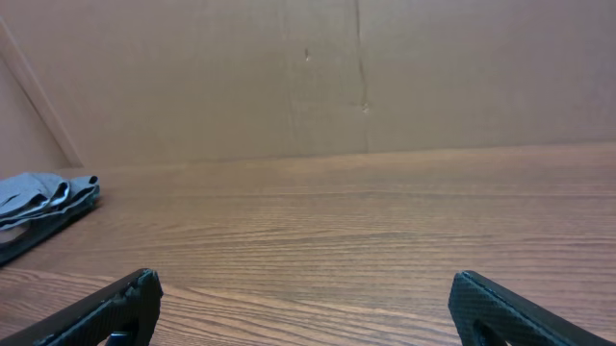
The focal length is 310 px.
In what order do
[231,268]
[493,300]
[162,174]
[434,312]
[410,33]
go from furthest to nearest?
[162,174]
[410,33]
[231,268]
[434,312]
[493,300]

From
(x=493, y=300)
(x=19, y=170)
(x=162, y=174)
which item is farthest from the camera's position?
(x=19, y=170)

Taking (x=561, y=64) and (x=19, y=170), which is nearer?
(x=561, y=64)

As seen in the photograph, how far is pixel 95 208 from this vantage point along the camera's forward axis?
2.076ft

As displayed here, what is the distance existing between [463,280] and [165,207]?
1.906 ft

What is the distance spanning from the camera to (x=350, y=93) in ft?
1.963

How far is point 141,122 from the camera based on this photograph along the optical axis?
0.769 m

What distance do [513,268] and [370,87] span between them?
0.382 metres

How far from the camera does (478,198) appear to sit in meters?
0.429

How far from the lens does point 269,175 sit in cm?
62.2

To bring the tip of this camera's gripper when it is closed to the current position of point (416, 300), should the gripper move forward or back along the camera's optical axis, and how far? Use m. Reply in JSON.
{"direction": "forward", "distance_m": 0.206}

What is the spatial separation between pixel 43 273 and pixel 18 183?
11.46 inches

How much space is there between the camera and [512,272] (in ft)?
1.011

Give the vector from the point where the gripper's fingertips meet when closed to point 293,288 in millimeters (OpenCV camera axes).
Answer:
(-13, 94, 247)

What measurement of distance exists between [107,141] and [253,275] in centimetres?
69.0

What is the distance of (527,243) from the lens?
33.8cm

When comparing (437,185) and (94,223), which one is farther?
(94,223)

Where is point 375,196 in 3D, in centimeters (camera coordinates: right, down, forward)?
(10.9, 3.8, 48.2)

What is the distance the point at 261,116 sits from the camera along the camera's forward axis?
0.670m

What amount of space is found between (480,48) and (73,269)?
717 millimetres

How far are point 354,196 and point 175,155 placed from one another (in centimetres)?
50.5

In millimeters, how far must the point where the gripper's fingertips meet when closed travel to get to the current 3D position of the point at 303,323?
234

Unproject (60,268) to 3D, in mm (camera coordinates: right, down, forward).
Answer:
(-363, 144, 458)

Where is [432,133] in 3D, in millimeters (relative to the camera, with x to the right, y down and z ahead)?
(240, -73, 585)

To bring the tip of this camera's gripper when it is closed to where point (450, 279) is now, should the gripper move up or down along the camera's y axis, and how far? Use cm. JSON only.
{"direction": "down", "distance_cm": 7.5}

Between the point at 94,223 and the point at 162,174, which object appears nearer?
the point at 94,223

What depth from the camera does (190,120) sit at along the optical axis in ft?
2.383
